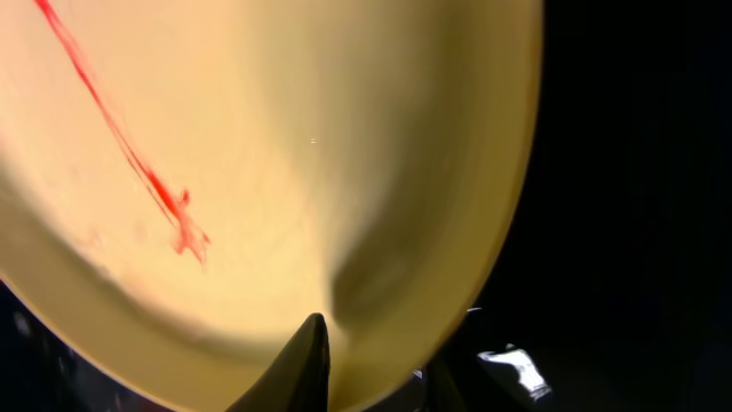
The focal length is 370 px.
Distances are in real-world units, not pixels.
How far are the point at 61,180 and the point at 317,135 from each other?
0.106 meters

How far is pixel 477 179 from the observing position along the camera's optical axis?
0.263ft

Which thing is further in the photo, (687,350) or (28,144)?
(28,144)

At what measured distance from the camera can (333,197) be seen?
0.098 metres

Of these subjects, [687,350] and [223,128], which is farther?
[223,128]

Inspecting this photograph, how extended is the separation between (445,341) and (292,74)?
7.1cm

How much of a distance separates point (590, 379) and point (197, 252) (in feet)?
0.382

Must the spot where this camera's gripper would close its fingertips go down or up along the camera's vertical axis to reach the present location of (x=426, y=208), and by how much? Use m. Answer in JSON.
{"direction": "up", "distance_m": 0.034}

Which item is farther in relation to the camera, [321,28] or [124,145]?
[124,145]

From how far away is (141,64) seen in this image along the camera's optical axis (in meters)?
0.106

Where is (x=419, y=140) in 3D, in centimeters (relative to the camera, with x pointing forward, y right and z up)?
(8.6, 1.3, 1.5)

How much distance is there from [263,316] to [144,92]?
77mm

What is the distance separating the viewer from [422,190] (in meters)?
0.089

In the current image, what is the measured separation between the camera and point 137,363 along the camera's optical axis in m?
0.137

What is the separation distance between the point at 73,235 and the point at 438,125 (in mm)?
142

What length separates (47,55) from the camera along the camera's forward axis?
0.116 m

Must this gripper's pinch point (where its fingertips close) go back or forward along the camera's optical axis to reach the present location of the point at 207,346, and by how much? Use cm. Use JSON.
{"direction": "forward", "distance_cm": 3.5}

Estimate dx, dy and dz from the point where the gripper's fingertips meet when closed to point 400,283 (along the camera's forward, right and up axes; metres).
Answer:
(0.001, 0.010, 0.015)

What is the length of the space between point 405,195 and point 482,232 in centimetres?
2.0

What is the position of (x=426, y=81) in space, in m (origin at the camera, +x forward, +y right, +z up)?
(0.082, 0.014, 0.027)

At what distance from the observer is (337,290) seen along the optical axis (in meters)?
0.104

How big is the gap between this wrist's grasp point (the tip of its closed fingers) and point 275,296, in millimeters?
33

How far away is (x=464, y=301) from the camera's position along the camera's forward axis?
0.268ft

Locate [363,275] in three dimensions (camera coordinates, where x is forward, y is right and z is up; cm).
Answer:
(10.0, 0.0, -1.9)

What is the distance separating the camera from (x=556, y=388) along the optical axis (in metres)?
0.092
